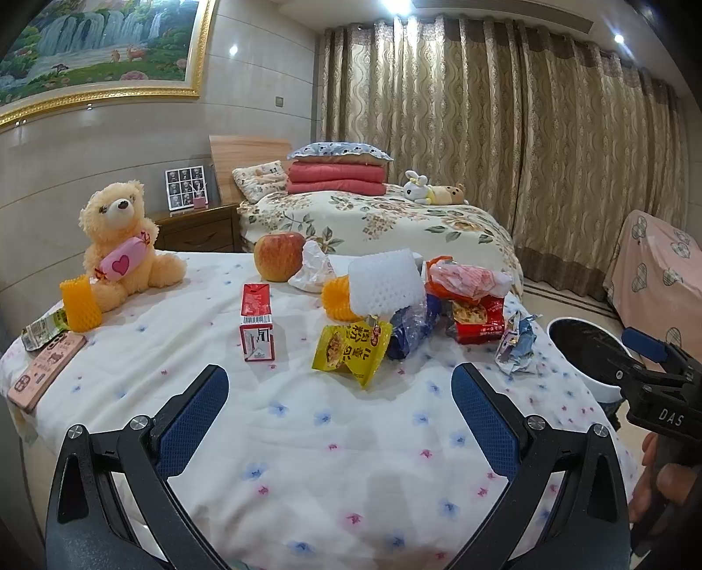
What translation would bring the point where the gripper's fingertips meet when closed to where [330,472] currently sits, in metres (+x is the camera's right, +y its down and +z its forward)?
(-0.005, 0.089, 0.022)

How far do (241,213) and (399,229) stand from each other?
869 mm

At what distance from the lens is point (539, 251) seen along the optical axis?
165.0cm

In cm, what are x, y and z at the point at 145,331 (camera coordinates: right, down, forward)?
(-25.0, 5.5, 28.3)

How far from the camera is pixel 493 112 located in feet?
4.744

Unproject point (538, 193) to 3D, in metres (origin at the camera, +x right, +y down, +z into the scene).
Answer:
(1.486, -0.709, 1.509)

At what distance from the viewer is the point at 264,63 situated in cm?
153.1

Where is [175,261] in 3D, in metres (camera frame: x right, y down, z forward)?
(-0.287, -0.048, 0.416)

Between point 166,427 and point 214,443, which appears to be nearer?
point 166,427

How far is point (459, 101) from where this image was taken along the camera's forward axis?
1578 mm

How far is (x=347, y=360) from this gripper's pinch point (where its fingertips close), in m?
0.094

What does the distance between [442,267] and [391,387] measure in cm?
15.3

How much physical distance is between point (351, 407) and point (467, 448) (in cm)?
10.2

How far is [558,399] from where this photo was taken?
0.621ft

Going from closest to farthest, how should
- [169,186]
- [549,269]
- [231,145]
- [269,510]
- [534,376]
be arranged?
[269,510]
[534,376]
[169,186]
[231,145]
[549,269]

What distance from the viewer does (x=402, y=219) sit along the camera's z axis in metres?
1.078

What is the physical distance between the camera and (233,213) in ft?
4.444

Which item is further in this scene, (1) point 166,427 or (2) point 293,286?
(2) point 293,286

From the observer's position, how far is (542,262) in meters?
1.658

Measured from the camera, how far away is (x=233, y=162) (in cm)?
150.3

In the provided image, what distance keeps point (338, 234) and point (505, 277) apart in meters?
0.988

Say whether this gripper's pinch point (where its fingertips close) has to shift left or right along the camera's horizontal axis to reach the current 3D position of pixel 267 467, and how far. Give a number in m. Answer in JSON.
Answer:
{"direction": "left", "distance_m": 0.048}

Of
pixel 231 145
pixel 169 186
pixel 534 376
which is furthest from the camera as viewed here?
pixel 231 145

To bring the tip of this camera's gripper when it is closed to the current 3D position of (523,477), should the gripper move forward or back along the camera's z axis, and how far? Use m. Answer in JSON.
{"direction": "back", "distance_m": 0.087}

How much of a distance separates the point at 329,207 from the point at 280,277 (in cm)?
87.0

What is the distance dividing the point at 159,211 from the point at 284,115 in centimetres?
136.2

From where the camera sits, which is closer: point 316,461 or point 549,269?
point 316,461
